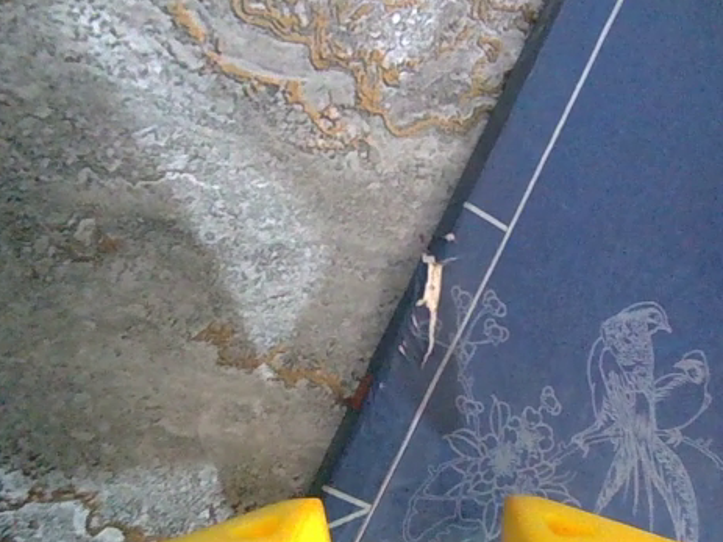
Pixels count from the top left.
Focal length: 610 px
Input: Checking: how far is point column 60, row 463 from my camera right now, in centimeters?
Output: I'd say 9.1cm.
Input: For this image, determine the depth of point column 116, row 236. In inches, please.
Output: 3.6in.
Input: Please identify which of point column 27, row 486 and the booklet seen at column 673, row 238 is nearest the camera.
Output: It looks like point column 27, row 486 is nearer.
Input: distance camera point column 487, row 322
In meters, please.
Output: 0.102m or so.
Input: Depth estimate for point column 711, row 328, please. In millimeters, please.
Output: It's roughly 111mm from the lens.
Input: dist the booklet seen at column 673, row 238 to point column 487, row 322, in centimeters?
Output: The distance is about 4.0cm.
